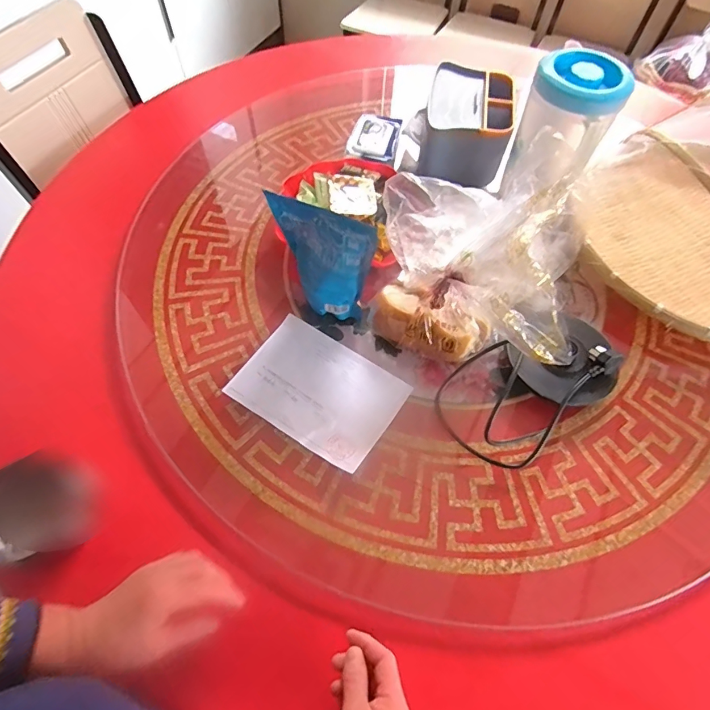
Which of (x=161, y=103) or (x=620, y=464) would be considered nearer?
(x=620, y=464)

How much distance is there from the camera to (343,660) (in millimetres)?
416

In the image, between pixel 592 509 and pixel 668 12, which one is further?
pixel 668 12

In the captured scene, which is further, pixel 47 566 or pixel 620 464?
pixel 620 464

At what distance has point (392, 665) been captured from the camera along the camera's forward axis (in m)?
0.407

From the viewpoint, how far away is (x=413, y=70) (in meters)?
1.027

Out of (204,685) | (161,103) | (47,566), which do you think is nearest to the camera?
(204,685)

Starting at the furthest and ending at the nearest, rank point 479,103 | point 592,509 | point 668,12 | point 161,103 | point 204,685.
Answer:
point 668,12, point 161,103, point 479,103, point 592,509, point 204,685

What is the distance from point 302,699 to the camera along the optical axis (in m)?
0.426

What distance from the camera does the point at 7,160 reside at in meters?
0.859

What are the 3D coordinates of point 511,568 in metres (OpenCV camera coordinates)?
(0.180, 0.245, 0.505)

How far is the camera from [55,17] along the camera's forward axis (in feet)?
2.737

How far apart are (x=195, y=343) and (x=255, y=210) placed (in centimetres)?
27.8

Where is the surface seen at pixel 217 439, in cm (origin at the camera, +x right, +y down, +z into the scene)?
(-18.0, 11.0, 57.4)

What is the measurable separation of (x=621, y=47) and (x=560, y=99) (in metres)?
1.772

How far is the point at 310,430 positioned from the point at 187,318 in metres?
0.266

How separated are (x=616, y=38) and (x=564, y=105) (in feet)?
6.017

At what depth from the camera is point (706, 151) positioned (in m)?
0.792

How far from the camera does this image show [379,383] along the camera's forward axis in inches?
23.56

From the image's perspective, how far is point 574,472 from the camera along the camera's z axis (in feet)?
1.849

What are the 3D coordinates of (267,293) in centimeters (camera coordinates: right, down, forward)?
(-18.1, -12.7, 91.2)

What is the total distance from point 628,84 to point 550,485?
53.5 centimetres

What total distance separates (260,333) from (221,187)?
330mm
